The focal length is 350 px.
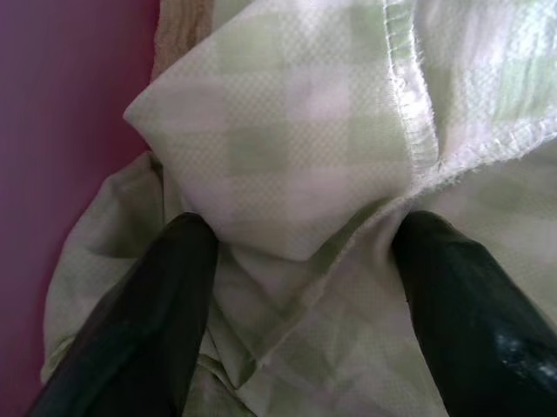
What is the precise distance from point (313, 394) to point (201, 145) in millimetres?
75

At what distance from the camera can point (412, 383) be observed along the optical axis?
90mm

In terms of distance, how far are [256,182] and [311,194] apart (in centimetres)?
1.5

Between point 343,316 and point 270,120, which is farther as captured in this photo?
point 343,316

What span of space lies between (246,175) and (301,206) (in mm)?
15

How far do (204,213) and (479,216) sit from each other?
76mm

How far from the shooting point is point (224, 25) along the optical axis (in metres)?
0.067

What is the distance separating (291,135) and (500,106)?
4.2 centimetres

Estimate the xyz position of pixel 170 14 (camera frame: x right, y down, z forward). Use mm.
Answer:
(-25, -43, 80)

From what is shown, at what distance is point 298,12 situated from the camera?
0.221 ft

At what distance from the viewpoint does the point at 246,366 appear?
95 millimetres

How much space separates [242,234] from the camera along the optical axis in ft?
0.289

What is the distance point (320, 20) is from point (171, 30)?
3.3cm

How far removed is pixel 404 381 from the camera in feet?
0.295

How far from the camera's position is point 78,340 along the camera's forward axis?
0.229 ft

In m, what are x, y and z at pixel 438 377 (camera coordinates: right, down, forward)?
(0.035, 0.038, 0.078)

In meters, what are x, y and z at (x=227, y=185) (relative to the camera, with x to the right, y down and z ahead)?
(-0.011, -0.004, 0.078)

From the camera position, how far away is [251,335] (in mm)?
96

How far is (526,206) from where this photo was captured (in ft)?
0.298

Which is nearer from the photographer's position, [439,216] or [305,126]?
[305,126]
